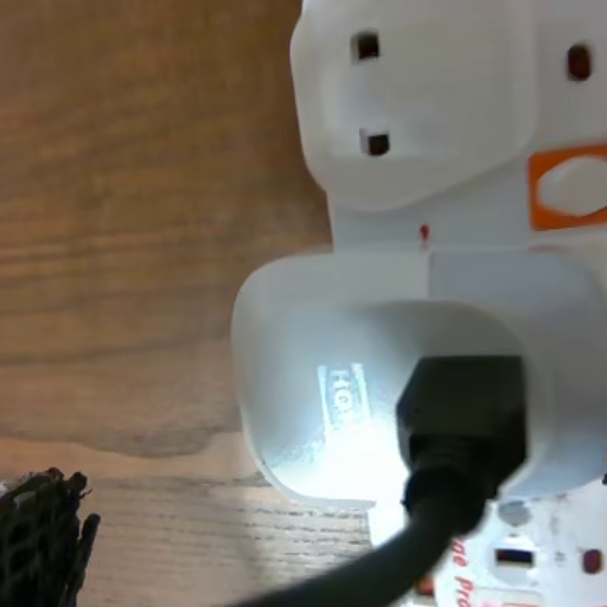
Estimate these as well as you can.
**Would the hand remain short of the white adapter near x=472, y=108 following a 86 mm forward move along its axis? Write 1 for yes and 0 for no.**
0

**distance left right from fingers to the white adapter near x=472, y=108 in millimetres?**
right 28

